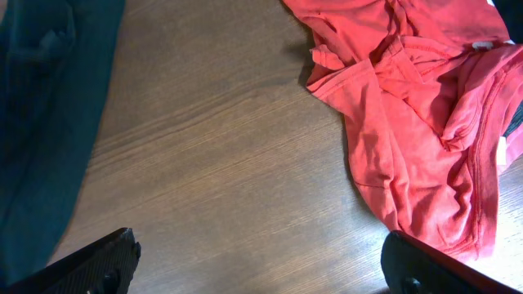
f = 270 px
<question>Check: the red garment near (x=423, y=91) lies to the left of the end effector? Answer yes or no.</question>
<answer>no</answer>
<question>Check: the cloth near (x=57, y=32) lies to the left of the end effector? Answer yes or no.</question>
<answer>yes</answer>
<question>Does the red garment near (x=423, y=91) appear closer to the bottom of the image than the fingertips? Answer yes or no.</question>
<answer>no</answer>
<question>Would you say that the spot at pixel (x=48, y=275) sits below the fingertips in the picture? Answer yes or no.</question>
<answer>yes</answer>
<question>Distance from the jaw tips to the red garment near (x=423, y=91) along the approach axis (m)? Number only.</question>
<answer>0.245</answer>
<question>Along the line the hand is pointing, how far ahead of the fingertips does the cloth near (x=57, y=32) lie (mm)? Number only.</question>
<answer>316</answer>
